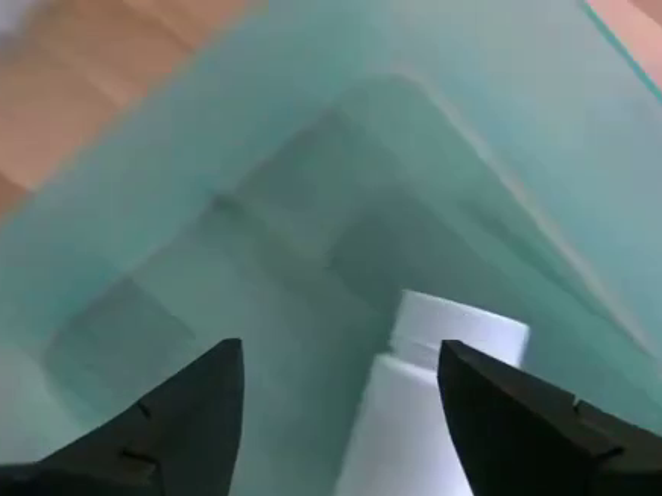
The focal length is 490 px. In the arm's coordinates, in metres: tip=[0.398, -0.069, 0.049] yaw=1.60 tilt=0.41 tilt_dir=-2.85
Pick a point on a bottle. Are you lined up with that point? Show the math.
Bottle: pixel (403, 493)
Spot straight below the gripper: (352, 336)
Gap right in the picture ≈ 0.015 m
Gap up in the picture ≈ -0.045 m
Picture right, in the arm's axes = (cos(yaw), sin(yaw)) = (cos(1.60), sin(1.60)) = (-0.029, 1.000)
Picture up, in the arm's axes = (-sin(yaw), cos(yaw)) = (-1.000, -0.029)
Move = gap right · picture right + gap up · picture up = 0.015 · (-0.029, 1.000) + (-0.045) · (-1.000, -0.029) = (0.045, 0.016) m
Goal = tip + move = (0.398, -0.069) + (0.045, 0.016) = (0.443, -0.053) m
Distance to move = √(0.045² + 0.016²) = 0.048 m
Lined up (within 0.02 m)? 0.048 ≥ 0.02, so no
